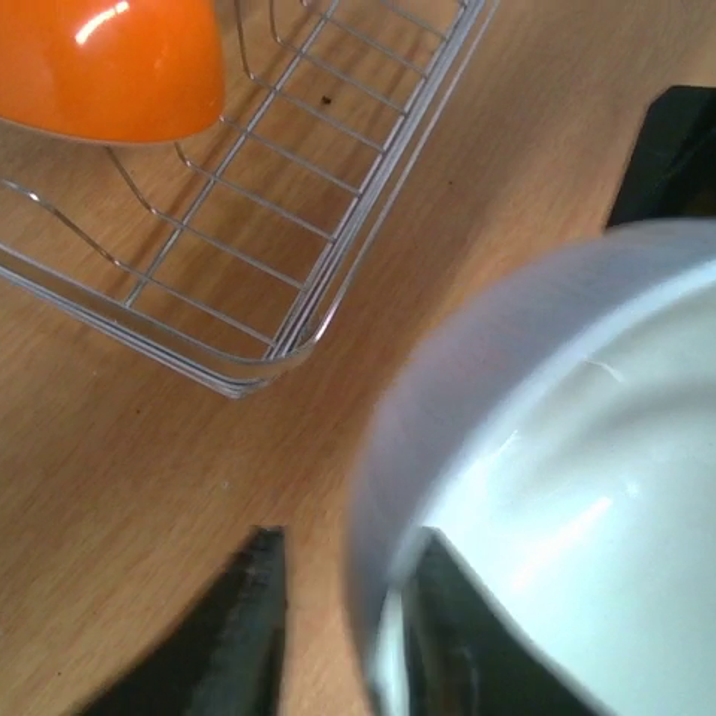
- Test item: indicate whether the rack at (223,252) is located left or right of the gripper.
- left
- Test item: indicate whether the orange bowl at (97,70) is located left or right of the gripper.
- left
- For alignment with the orange bowl, how much vertical motion in the tool frame does the gripper need?
- 7.3 cm up
- How far in front of the tool tip does the orange bowl sit along the tool axis, ignoring sideways offset?
- about 13.1 cm
